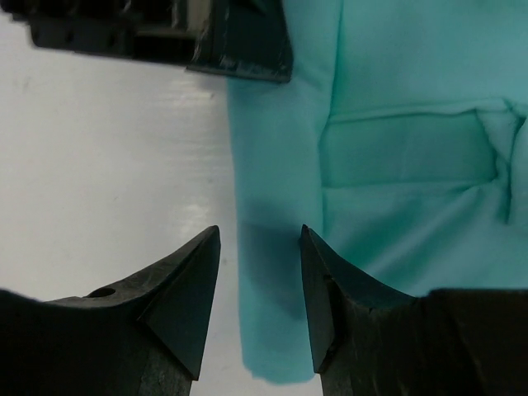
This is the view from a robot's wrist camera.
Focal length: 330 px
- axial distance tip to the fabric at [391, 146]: 4.8 centimeters
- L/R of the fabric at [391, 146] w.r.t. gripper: right
